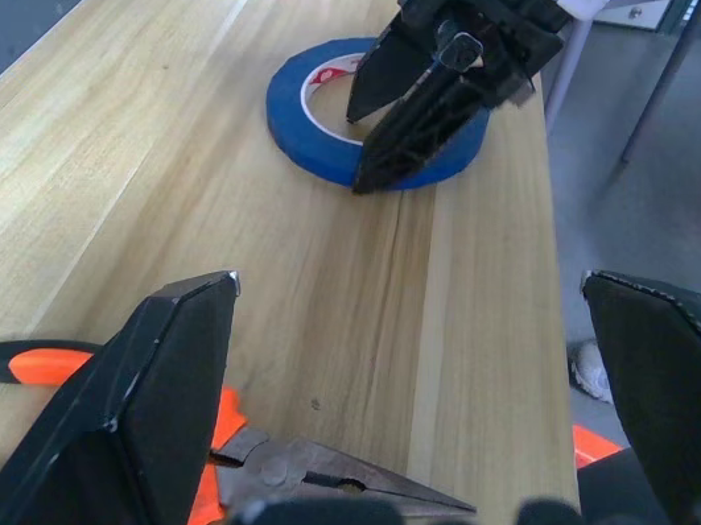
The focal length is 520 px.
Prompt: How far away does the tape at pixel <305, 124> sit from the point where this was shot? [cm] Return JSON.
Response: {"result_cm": 25.1}

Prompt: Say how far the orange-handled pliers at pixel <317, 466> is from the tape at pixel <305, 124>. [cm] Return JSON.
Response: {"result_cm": 16.2}

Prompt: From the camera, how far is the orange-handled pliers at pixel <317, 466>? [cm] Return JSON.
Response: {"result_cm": 15.0}

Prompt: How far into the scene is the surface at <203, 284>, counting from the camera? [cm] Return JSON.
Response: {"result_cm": 9.2}

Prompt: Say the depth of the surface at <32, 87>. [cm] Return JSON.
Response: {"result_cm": 27.4}

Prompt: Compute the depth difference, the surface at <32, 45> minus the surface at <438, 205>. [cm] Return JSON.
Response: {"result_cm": 5.3}

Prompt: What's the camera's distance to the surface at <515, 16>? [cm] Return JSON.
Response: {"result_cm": 17.1}

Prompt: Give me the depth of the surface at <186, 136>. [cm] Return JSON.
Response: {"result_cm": 25.7}

